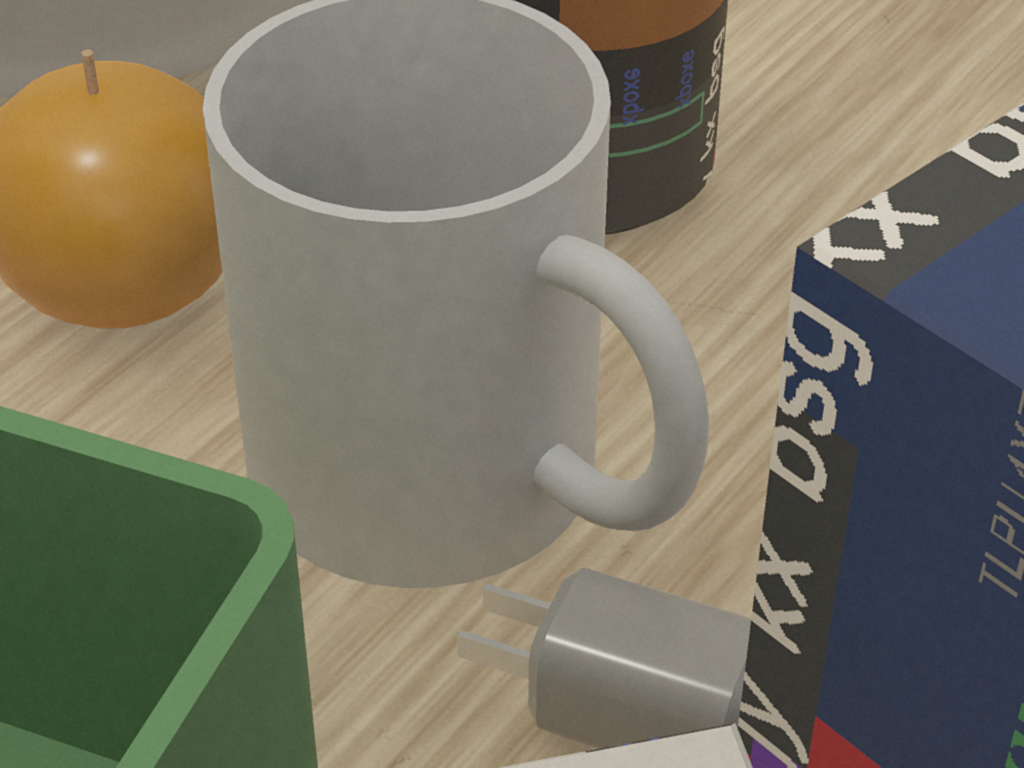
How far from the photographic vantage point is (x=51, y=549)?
35.7 cm

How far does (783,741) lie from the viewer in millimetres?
263

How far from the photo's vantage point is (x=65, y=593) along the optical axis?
0.364 m

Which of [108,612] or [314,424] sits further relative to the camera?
[314,424]

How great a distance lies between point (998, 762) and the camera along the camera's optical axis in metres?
0.231

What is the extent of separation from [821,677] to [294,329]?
166 millimetres

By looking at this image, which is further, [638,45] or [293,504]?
[638,45]

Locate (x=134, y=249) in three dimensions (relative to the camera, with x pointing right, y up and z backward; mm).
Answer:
(-81, 29, -454)

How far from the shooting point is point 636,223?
506 millimetres

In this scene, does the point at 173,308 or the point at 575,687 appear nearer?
the point at 575,687

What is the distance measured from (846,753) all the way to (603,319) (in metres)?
0.246

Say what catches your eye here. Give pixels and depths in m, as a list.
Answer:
- plug (619, 659): 0.382 m

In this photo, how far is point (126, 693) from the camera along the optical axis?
0.378 m

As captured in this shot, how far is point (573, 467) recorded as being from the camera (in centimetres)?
41.7

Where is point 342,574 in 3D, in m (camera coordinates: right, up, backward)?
(-0.035, -0.039, -0.432)

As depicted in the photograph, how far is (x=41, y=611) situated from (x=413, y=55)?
0.137 meters

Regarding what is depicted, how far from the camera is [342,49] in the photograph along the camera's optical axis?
1.389 feet

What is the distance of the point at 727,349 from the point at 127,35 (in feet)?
0.636
